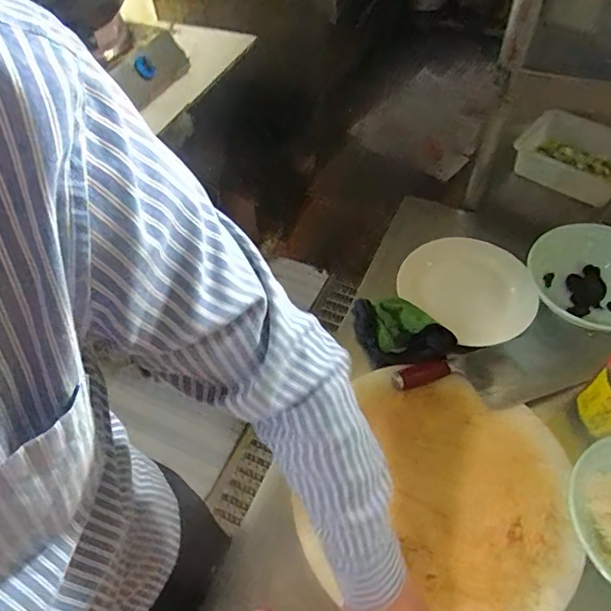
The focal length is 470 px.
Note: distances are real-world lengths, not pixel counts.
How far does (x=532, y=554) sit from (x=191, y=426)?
115.8cm

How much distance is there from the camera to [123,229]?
0.735 feet

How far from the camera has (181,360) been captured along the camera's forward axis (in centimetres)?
30.5

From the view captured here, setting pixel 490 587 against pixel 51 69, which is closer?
pixel 51 69

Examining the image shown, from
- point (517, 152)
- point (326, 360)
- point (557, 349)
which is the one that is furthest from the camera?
point (517, 152)

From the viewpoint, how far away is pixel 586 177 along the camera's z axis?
121.2 cm

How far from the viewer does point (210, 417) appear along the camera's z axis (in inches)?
60.51

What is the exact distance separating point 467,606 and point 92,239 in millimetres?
601

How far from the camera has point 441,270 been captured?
90.0cm

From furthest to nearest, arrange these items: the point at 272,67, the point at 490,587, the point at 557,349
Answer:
the point at 272,67 → the point at 557,349 → the point at 490,587

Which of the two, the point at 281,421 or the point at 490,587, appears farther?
the point at 490,587

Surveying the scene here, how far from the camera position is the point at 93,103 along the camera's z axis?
20.8cm

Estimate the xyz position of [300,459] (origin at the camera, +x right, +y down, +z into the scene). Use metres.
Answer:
(-0.004, 0.133, 0.395)

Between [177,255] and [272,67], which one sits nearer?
[177,255]

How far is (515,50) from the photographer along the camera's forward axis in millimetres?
741

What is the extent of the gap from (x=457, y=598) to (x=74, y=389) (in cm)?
54.9

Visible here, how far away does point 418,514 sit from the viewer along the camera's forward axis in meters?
0.627

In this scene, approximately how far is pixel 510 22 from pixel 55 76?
70.2 centimetres

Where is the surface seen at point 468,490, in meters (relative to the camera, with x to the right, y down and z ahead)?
(0.226, 0.258, 0.643)

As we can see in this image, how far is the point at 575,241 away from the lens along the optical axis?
2.801ft

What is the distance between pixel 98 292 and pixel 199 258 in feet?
0.201

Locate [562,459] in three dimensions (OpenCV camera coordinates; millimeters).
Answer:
(359, 218, 653)

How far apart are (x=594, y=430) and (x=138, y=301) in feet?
2.286
